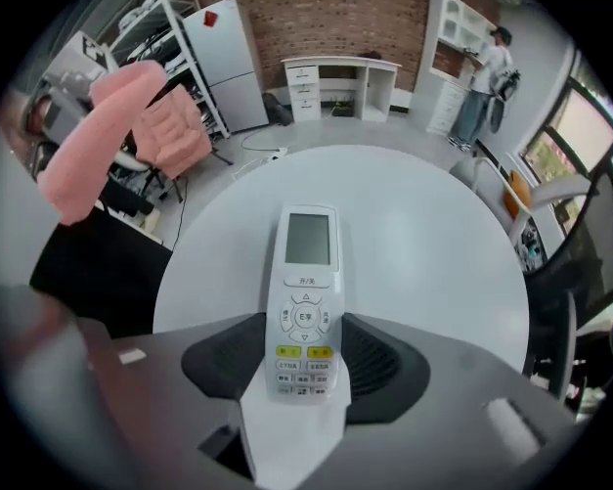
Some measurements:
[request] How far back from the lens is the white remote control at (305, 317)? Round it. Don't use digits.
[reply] nine centimetres
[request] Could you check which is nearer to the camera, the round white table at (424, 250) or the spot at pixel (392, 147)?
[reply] the round white table at (424, 250)
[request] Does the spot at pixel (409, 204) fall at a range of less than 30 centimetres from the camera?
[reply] yes
